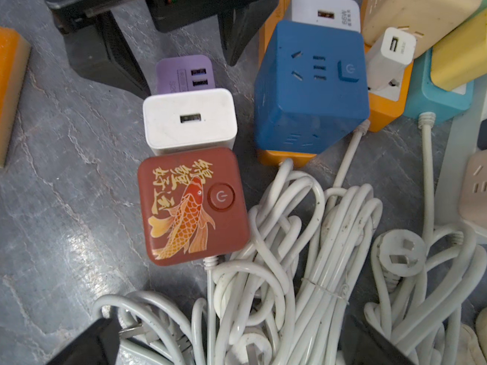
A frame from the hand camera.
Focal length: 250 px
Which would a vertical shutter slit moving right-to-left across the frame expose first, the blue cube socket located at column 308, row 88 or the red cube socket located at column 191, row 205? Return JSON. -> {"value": "the blue cube socket"}
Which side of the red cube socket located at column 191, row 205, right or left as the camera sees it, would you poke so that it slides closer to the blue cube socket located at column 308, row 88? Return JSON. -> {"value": "left"}
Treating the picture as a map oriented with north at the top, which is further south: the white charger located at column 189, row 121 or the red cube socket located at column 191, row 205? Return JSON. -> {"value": "the red cube socket"}
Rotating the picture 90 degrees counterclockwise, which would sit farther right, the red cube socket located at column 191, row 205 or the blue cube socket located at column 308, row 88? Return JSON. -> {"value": "the red cube socket"}
